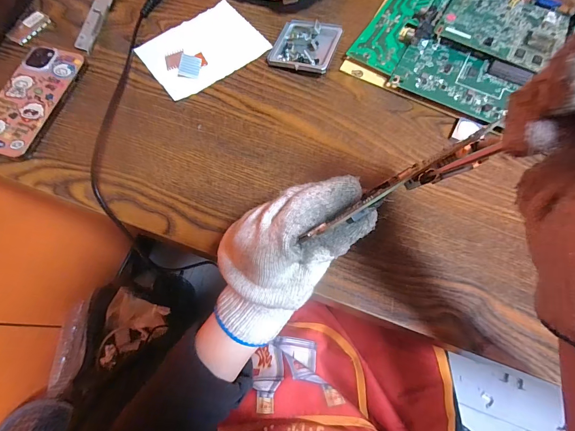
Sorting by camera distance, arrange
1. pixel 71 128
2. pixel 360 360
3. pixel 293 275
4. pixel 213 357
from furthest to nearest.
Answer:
pixel 360 360 → pixel 71 128 → pixel 213 357 → pixel 293 275

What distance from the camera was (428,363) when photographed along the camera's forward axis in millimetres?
375

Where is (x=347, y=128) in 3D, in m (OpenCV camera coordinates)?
(0.063, -0.092, 0.336)

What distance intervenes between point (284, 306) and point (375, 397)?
24.3 centimetres

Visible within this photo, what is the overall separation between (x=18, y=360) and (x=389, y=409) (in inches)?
37.50

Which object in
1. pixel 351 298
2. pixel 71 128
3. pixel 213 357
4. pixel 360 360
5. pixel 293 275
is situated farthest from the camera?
pixel 360 360

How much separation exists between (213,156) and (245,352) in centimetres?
19.0

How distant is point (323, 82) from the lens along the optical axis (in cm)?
35.4

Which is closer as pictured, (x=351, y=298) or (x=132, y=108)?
(x=351, y=298)

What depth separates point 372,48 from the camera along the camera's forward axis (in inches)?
14.02

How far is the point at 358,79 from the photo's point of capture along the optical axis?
354mm

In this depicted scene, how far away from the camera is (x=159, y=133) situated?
12.78 inches

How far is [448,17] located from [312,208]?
31.3 centimetres

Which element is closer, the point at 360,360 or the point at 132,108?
the point at 132,108

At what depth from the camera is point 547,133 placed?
11.5cm

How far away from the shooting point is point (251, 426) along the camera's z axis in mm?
362

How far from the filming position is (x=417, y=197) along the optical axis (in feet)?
1.02

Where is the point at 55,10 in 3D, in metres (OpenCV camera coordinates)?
(-0.281, -0.248, 0.366)

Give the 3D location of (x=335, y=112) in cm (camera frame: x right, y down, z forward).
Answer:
(5.1, -11.1, 34.1)

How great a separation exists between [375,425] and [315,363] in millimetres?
96

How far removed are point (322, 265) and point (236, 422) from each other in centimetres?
27.5

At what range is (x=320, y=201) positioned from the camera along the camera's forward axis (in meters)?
0.19

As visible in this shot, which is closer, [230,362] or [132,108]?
[230,362]
